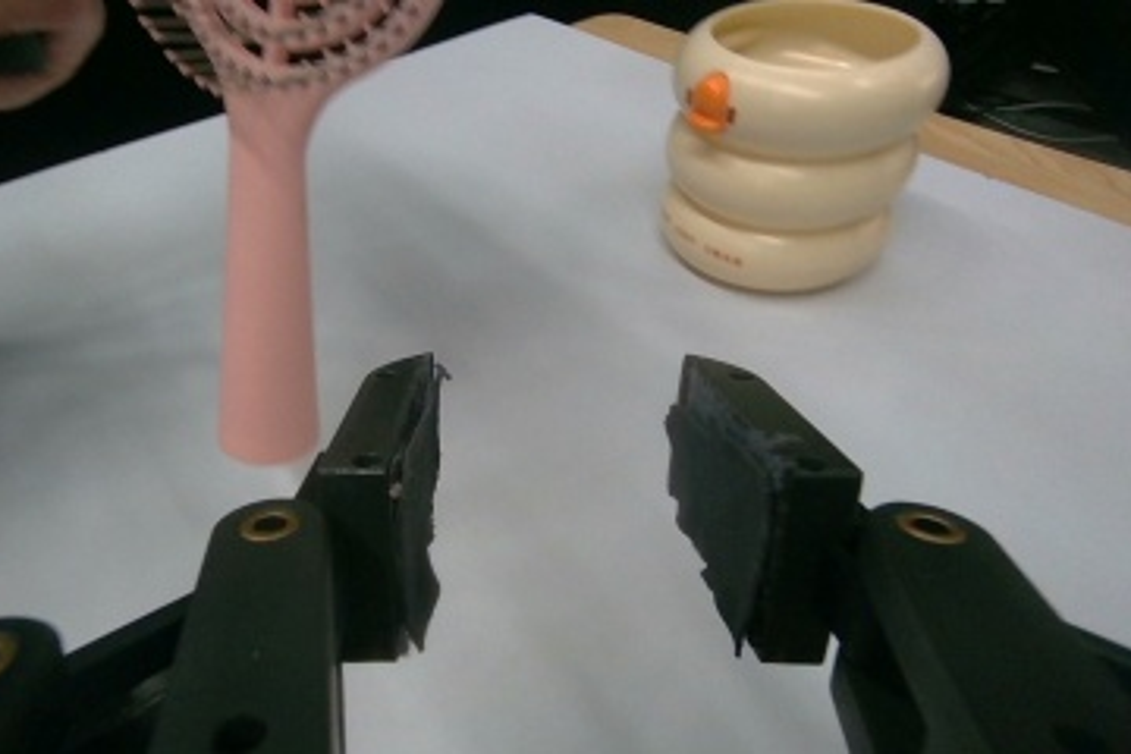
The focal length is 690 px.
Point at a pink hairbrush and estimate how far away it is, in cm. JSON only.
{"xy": [271, 54], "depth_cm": 15.2}
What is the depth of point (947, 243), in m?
0.324
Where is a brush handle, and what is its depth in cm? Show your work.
Position in the image: (271, 394)
Edge pixels: (270, 98), (270, 463)
Span in pixels = 463 - 98 = 365 px
Physical span ~ 9.9 cm
Distance from the camera = focal length * physical span / span in pixels = 690 * 9.9 / 365 = 18.7 cm
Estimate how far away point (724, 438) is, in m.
0.082
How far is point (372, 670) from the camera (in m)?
0.204
